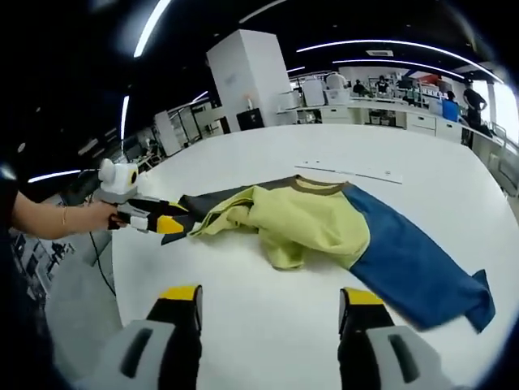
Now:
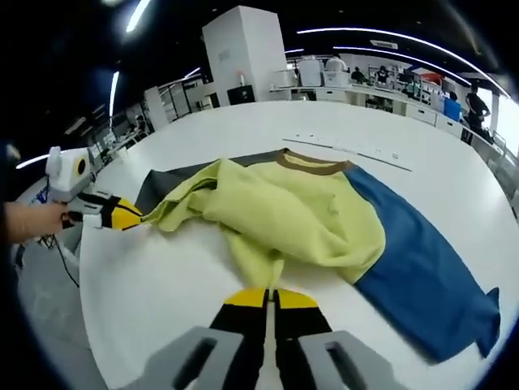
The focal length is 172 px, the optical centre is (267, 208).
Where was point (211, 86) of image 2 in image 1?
[220, 110]
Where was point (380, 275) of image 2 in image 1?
[368, 262]
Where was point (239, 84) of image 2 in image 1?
[247, 107]
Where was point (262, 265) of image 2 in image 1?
[285, 260]
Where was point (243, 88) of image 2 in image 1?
[251, 111]
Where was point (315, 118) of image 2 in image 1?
[320, 142]
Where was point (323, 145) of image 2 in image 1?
[327, 170]
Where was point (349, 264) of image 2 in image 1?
[343, 253]
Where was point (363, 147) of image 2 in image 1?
[360, 167]
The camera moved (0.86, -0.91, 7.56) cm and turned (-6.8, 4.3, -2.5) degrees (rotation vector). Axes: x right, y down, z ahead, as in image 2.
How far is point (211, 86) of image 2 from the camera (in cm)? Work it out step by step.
Match in image 1: (220, 110)
Lens distortion: too large to triangulate
Estimated depth ≈ 249.4 cm
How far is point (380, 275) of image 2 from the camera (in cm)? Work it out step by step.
Match in image 1: (368, 262)
Lens distortion: too large to triangulate
Estimated depth ≈ 12.0 cm
